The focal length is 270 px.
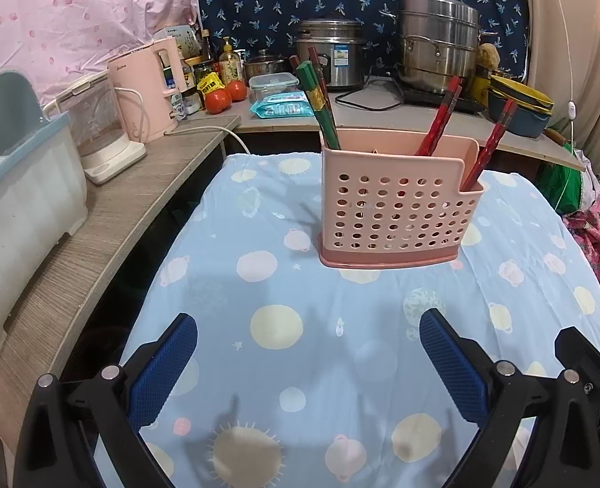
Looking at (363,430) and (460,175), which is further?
(460,175)

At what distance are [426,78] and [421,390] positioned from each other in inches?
32.43

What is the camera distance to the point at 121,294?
541mm

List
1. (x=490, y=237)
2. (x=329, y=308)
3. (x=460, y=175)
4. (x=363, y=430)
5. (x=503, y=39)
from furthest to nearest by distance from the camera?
(x=503, y=39)
(x=490, y=237)
(x=329, y=308)
(x=460, y=175)
(x=363, y=430)

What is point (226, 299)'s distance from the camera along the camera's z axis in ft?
0.97

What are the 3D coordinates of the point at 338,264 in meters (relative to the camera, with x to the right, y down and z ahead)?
(0.045, 0.025, 0.321)

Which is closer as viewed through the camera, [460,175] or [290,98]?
[460,175]

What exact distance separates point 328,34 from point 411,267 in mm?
785

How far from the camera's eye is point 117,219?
1.159 feet

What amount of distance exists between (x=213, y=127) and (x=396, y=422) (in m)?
0.62

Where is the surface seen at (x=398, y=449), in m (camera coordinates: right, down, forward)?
(0.083, 0.179, 0.175)

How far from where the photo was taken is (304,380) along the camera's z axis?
9.11 inches

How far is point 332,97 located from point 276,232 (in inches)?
24.18

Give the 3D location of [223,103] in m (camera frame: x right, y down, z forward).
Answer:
(-0.235, -0.423, 0.732)

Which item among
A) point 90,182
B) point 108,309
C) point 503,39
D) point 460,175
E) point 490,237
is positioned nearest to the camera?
point 460,175

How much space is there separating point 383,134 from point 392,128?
14.52 inches

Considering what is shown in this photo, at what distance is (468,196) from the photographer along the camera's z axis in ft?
0.83

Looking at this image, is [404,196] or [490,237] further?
[490,237]

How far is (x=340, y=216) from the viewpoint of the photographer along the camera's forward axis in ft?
0.91

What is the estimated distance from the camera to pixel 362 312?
278 millimetres

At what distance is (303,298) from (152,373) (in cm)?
23.1

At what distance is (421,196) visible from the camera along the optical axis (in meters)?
0.25

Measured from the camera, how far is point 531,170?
64.5 centimetres
